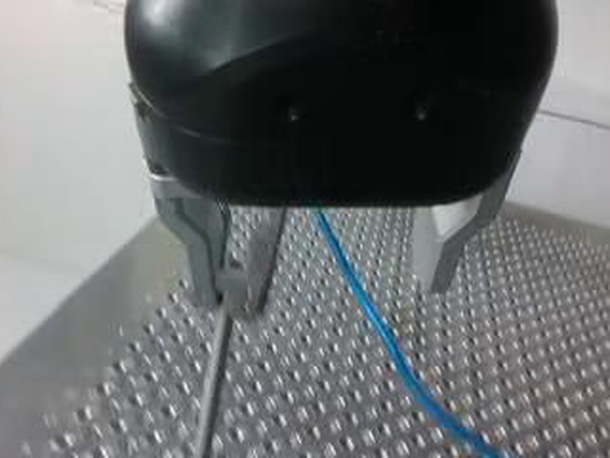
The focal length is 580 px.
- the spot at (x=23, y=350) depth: 33.8 centimetres
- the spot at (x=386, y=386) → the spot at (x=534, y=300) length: 20.7 centimetres
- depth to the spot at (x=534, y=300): 52.3 centimetres
